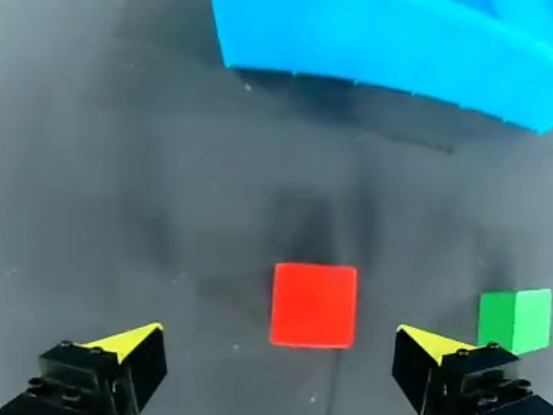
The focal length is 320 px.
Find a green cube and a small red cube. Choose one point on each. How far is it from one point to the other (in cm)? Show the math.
Green cube: pixel (514, 318), depth ≈ 11.0 cm
Small red cube: pixel (314, 296), depth ≈ 10.9 cm
Difference across the image ≈ 9.7 cm
Depth difference = 11.0 − 10.9 = 0.1 cm
Straight-line distance = √(difference across the image² + depth difference²) = √(9.7² + 0.1²) = 9.7 cm
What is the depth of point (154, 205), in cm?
14.2
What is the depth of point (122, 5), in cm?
17.4
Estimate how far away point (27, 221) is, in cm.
13.6
